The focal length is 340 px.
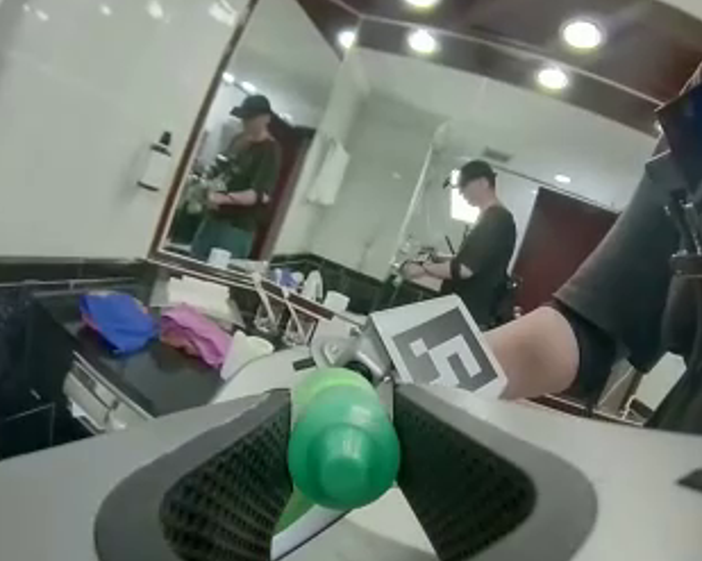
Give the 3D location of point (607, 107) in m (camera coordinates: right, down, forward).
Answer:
(0.961, -0.592, 1.003)

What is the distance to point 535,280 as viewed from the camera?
220.3 cm

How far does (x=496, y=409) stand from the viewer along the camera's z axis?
3.31 inches

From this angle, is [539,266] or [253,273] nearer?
[253,273]

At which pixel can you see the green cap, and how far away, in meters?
(346, 437), 0.093 meters

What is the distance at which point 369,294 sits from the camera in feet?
8.244

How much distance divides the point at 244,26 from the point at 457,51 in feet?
2.506

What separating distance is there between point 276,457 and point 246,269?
1139mm

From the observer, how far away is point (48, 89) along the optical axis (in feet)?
1.563

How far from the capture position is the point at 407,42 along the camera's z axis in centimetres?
110.4

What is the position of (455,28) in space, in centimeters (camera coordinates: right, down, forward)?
(36.1, -81.8, 92.5)

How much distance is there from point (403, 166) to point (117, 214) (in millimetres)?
1970

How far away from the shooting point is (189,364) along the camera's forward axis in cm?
74.2

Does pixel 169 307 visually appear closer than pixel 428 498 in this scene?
No

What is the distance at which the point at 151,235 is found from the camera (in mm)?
948

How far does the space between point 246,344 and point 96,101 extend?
2.136 ft

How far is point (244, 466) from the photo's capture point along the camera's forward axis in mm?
80

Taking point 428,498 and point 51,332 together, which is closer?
point 428,498
